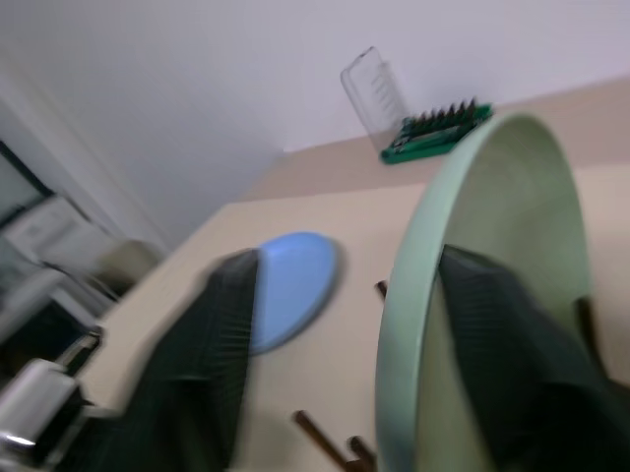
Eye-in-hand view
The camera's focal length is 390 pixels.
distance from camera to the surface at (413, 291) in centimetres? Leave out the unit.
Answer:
9.3
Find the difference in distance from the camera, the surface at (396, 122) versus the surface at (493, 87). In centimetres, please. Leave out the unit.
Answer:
12.3
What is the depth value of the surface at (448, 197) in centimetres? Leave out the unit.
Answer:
10.2
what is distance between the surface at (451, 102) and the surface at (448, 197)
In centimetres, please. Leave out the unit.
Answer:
58.2
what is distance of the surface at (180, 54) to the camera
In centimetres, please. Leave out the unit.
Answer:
85.7
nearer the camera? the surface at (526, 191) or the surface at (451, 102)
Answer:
surface at (526, 191)
